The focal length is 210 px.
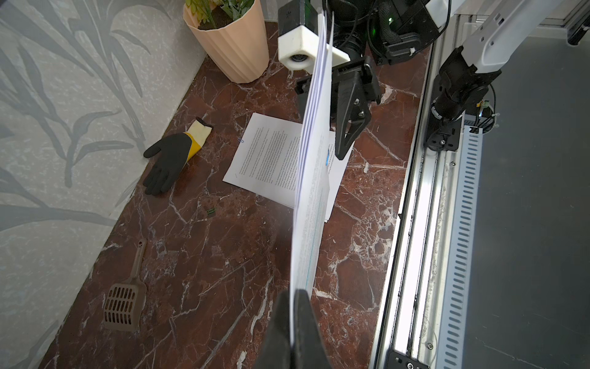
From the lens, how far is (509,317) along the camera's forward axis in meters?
0.373

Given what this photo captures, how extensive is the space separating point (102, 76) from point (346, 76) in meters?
0.600

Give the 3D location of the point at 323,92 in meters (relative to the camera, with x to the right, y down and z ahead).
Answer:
(0.013, -0.037, 0.089)

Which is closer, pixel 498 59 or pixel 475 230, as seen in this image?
pixel 498 59

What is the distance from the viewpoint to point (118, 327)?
482 mm

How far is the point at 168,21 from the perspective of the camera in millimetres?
614

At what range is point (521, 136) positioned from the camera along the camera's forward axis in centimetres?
46.5

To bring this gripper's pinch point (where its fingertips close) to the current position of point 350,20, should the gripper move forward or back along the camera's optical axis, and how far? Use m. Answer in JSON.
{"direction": "forward", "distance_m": 0.155}

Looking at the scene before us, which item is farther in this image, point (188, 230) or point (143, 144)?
point (143, 144)

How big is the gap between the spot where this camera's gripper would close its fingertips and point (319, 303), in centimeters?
39.0

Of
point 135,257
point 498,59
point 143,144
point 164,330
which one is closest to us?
point 498,59

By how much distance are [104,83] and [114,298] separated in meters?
0.487

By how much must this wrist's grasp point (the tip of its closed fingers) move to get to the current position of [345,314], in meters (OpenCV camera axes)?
(0.104, 0.198, 0.325)

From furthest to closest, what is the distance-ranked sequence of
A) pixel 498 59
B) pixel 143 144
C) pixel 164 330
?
1. pixel 143 144
2. pixel 164 330
3. pixel 498 59

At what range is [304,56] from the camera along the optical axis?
20.5cm

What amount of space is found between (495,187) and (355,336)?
0.415 m

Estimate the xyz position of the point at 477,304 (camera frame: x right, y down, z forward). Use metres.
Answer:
(0.345, 0.212, 0.387)

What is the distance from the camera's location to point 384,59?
0.292 metres

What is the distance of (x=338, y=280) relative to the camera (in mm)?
441

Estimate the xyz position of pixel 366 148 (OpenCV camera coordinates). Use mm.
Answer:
(183, -81, 521)

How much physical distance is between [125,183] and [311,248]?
716 mm

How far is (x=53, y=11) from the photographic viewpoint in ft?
1.333

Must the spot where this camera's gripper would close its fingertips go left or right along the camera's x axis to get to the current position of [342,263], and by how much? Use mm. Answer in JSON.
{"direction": "right", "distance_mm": 104}

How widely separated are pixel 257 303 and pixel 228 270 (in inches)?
3.84

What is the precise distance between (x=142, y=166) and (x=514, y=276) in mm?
944

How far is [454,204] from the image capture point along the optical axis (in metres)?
0.446

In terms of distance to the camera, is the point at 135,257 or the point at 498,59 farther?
the point at 135,257
